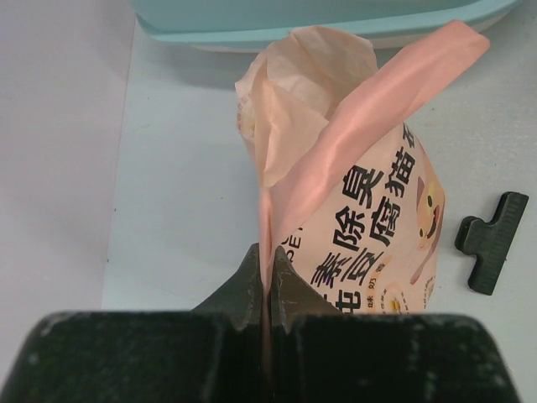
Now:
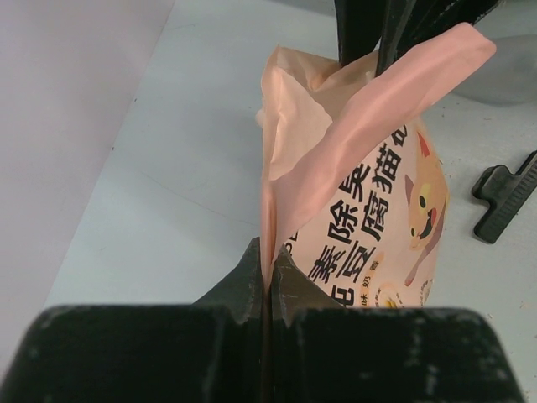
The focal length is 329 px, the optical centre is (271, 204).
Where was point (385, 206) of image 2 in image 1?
moved
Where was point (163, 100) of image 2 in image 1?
[140, 206]
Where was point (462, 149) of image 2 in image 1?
hidden
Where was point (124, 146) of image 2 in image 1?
[118, 257]
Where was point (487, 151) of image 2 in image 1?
[458, 201]
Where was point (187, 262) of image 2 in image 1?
hidden
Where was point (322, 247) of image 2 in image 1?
moved
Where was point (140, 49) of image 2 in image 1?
[104, 164]
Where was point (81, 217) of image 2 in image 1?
hidden
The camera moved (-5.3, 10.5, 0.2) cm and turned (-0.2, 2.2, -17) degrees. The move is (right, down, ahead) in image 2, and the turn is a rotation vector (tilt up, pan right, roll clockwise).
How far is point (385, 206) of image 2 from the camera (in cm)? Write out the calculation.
In image 1: it moved, so can't triangulate
Depth by eye ≈ 21.5 cm
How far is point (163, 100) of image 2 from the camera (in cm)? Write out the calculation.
In image 1: (140, 206)
Lens distortion: small
Corrected for the turn = (140, 206) rotated by (0.2, -2.2, 17) degrees = (131, 164)
Shift in y = 164 - 100 = 64 px
Pixels from centre = 164 - 204 = -40 px
Depth = (focal length * move down - pixels from centre * move ahead) / shift = (329 * 10.5 - (-40) * 0.2) / 64 = (3454.5 - (-8)) / 64 = 3462.5 / 64 = 54.1 cm
